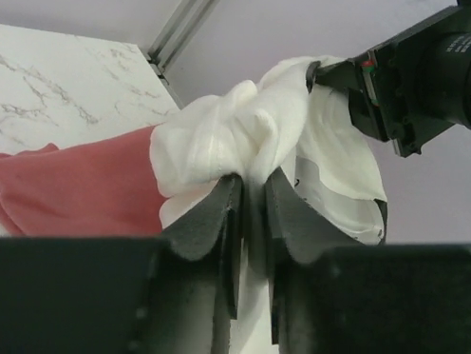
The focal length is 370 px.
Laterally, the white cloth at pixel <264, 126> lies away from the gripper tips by 0.4 cm to the right.
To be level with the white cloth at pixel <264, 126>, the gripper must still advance 1.0 cm.
